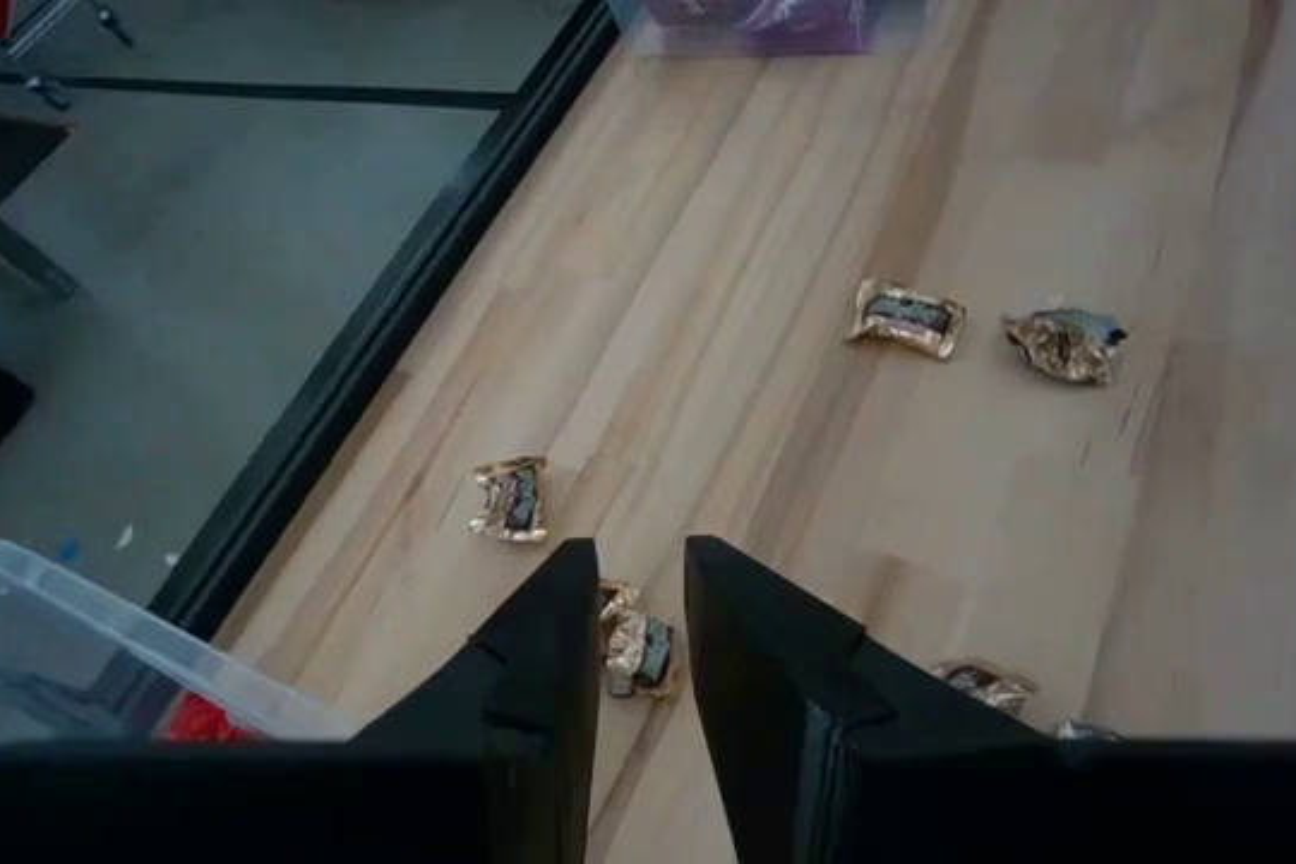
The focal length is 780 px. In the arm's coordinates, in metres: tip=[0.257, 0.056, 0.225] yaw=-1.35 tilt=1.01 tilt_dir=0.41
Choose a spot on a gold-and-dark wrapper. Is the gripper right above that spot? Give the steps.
Gold-and-dark wrapper: at (510, 519)
Spot straight below the gripper: (764, 839)
Gap right in the picture: about -0.101 m
Gap up in the picture: about 0.146 m
Picture right, in the arm's axes = (cos(yaw), sin(yaw)) = (cos(-1.35), sin(-1.35)) = (0.219, -0.976)
Picture up, in the arm's axes = (-sin(yaw), cos(yaw)) = (0.976, 0.219)
Move = gap right * picture right + gap up * picture up = -0.101 * (0.219, -0.976) + 0.146 * (0.976, 0.219) = (0.120, 0.131) m
New position = tip + move = (0.257, 0.056) + (0.120, 0.131) = (0.377, 0.187) m
Length of the move = sqrt(0.120^2 + 0.131^2) = 0.178 m
Lined up (within 0.02 m)? 0.178 >= 0.02, so no
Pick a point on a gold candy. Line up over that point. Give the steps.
Gold candy: at (903, 315)
Spot straight below the gripper: (764, 839)
Gap right in the picture: about 0.101 m
Gap up in the picture: about 0.219 m
Picture right, in the arm's axes = (cos(yaw), sin(yaw)) = (cos(-1.35), sin(-1.35)) = (0.219, -0.976)
Picture up, in the arm's axes = (-sin(yaw), cos(yaw)) = (0.976, 0.219)
Move = gap right * picture right + gap up * picture up = 0.101 * (0.219, -0.976) + 0.219 * (0.976, 0.219) = (0.236, -0.051) m
New position = tip + move = (0.257, 0.056) + (0.236, -0.051) = (0.493, 0.005) m
Length of the move = sqrt(0.236^2 + (-0.051)^2) = 0.241 m
Lined up to begin with (within 0.02 m)? 0.241 >= 0.02, so no
